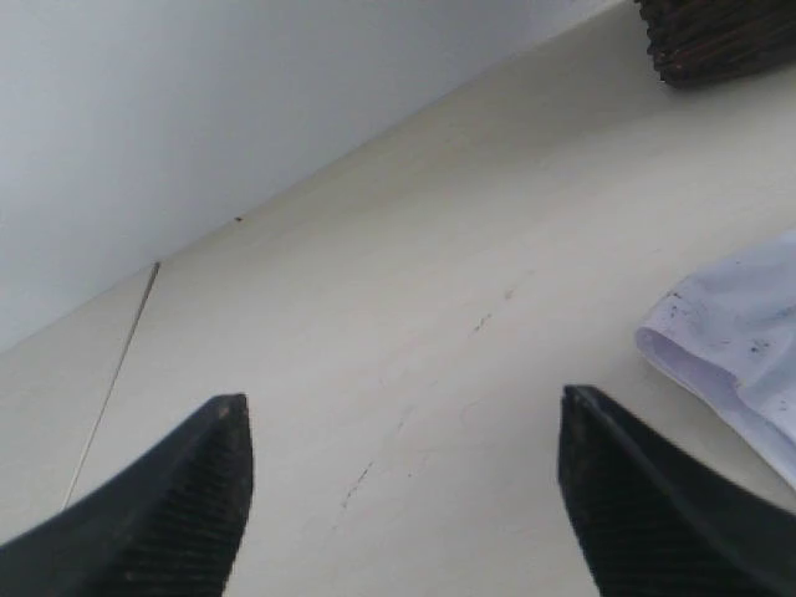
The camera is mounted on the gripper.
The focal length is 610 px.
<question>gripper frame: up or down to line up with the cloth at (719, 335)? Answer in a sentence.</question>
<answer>The gripper should go down.</answer>
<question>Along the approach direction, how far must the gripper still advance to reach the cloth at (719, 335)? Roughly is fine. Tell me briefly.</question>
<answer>Approx. 16 cm.</answer>
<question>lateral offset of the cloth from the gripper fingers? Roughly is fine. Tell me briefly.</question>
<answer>15 cm to the right or so.</answer>
